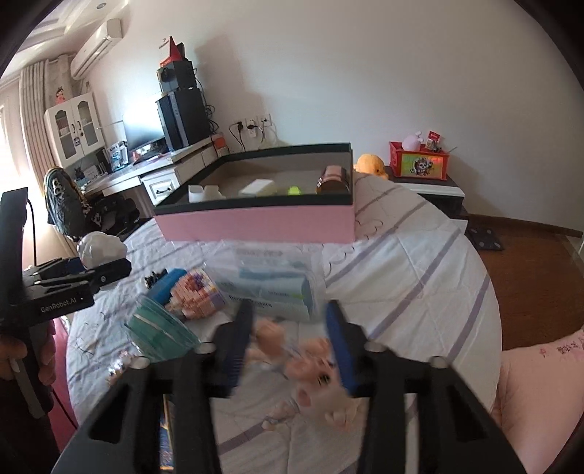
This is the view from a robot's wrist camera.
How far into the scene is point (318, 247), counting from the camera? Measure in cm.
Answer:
24.7 centimeters
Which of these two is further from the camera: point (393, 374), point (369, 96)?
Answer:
Point (369, 96)
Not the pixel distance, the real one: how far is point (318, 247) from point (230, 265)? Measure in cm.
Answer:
11.4 centimeters
